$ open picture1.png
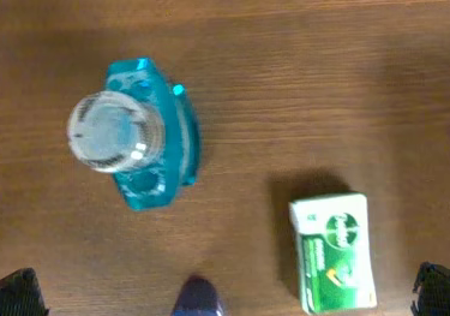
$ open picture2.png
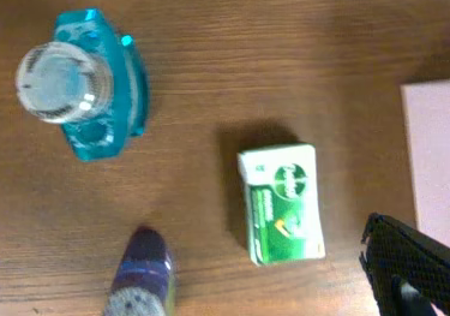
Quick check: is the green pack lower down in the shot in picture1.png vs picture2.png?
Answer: yes
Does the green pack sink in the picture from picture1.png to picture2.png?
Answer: no
